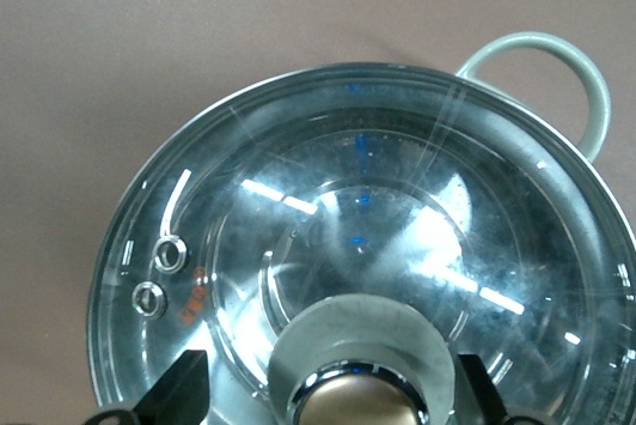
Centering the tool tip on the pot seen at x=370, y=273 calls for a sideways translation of 1.4 cm right.
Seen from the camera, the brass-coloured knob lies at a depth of 13.9 cm.
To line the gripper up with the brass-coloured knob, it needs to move 1.0 cm right.
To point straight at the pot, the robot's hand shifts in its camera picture up.
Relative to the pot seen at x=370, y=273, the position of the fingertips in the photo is lower.
